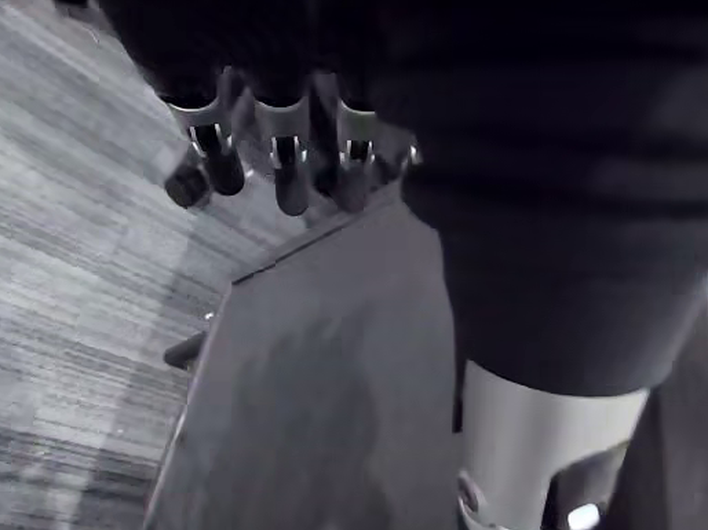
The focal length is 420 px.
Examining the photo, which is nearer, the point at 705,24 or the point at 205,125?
the point at 705,24

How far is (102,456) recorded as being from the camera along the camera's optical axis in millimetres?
532

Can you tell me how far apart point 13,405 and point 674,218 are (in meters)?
0.632

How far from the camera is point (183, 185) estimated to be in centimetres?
69.3

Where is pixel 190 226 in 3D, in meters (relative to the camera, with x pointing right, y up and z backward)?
(-0.264, 0.062, -0.690)

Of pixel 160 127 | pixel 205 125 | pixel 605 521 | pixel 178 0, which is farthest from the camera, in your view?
pixel 160 127

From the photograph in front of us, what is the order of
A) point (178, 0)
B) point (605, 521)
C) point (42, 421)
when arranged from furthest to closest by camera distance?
point (42, 421) → point (605, 521) → point (178, 0)

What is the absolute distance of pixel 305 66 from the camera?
0.084m

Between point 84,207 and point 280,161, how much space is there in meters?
0.544

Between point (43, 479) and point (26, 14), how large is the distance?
637 mm

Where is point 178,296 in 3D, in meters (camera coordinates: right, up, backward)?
(-0.265, -0.049, -0.646)

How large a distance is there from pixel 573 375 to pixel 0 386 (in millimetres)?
619

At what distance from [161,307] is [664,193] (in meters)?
0.666

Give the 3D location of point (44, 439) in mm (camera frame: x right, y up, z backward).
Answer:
(-357, -203, -503)

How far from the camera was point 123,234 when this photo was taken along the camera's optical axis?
0.621m

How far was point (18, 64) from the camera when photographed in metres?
0.600

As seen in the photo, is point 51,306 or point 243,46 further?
point 51,306

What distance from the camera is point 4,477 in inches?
18.42

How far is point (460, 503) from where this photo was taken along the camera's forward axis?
0.073 meters

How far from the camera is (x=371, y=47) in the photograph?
0.213 ft

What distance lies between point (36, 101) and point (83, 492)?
51.5 centimetres

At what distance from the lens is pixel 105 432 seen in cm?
54.1
